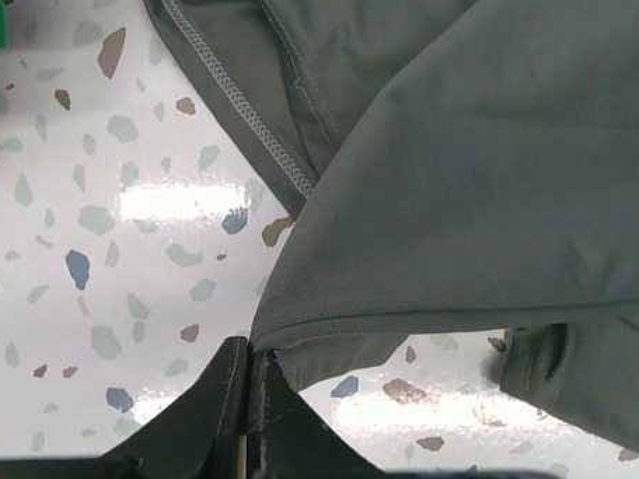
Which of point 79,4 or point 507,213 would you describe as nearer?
point 507,213

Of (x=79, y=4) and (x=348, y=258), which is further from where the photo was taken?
(x=79, y=4)

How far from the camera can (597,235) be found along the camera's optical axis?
0.815 feet

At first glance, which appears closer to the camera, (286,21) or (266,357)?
(266,357)

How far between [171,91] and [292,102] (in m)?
0.066

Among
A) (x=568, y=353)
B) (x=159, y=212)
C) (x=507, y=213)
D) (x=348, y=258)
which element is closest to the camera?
(x=348, y=258)

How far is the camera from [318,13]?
27.0 cm

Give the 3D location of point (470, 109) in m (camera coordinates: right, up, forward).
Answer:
(0.062, 0.054, 0.234)

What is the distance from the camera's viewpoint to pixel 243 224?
0.929 ft

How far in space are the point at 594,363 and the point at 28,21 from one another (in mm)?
341

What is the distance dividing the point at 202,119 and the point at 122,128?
43 mm

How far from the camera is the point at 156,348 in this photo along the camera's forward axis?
0.924ft

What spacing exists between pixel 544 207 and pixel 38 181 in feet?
0.829

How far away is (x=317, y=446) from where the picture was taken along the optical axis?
0.079 metres

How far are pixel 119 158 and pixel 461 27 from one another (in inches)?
7.06

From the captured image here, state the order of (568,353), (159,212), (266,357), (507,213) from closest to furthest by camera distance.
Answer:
(266,357) → (507,213) → (568,353) → (159,212)

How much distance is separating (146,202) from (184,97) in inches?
2.31

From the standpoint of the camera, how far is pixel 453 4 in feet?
0.890

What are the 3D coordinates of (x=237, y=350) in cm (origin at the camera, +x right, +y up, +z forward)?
(-2.0, -2.7, 13.2)

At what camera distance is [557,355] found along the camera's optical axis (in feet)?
0.865

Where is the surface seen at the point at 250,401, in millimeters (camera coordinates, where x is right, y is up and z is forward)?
(-13, -30, 99)

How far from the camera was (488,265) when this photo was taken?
22.7 cm

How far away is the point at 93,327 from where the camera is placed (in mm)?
282
